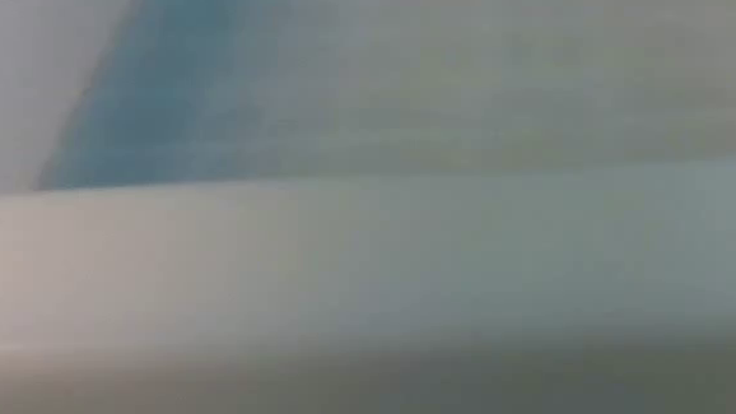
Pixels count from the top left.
From the camera's viewpoint, is the point at (x=452, y=259) closer in than the point at (x=455, y=161)? Reply YES or NO.
YES
Taking 5.5 cm as the threshold, is the point at (x=209, y=321) beyond it from the camera? Reply YES or NO.
YES
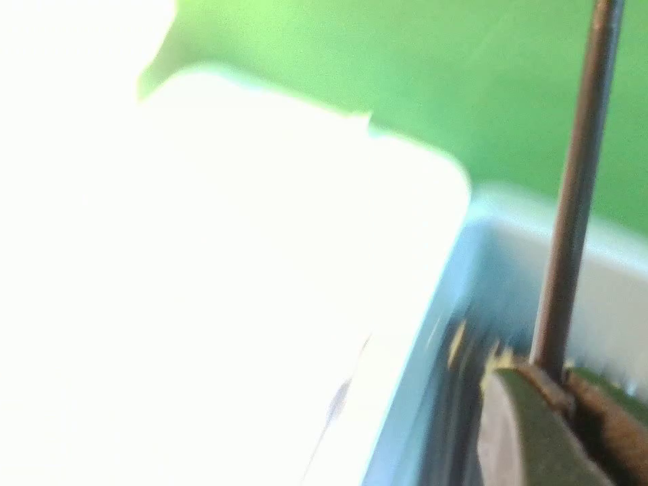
Taking 20 cm as the threshold, is the point at (x=637, y=259) beyond it from the camera? Reply YES or NO.
YES
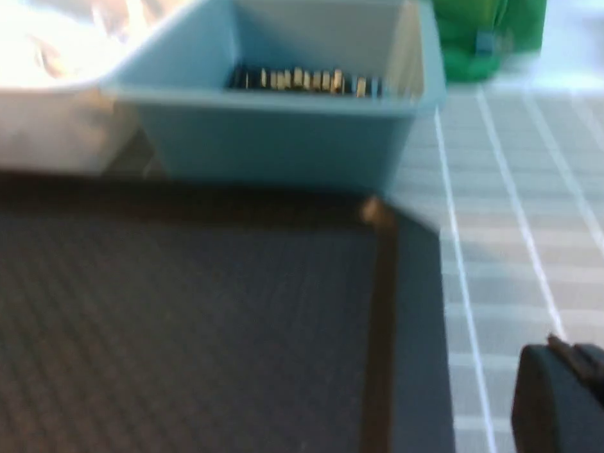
Taking 20 cm as the threshold, is the point at (x=334, y=380) beyond it from the camera? Reply YES or NO.
YES
